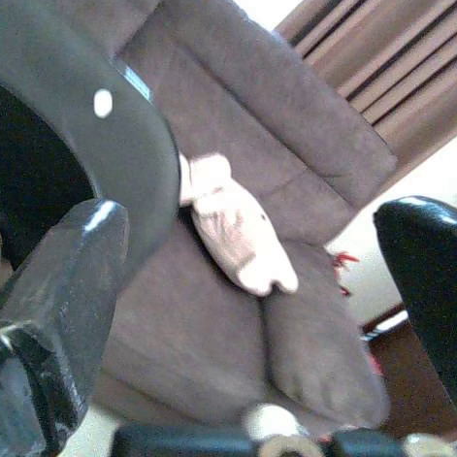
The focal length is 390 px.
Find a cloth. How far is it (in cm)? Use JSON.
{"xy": [234, 226], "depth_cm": 86.3}
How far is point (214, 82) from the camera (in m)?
1.08
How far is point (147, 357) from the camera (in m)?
0.73
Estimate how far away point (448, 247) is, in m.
0.07
